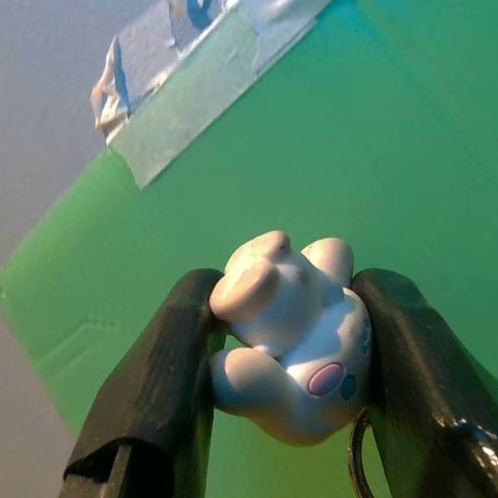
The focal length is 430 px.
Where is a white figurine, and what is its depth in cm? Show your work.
Pixel: (293, 338)
Endpoints: (291, 246), (291, 444)
Size in pixels = 444 - 246 = 198 px
True size ≈ 3.6 cm
Depth = focal length * true size / size in pixels = 430 * 3.6 / 198 = 7.8 cm
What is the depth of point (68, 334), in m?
0.15
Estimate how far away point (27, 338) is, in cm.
16.2
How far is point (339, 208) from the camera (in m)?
0.11
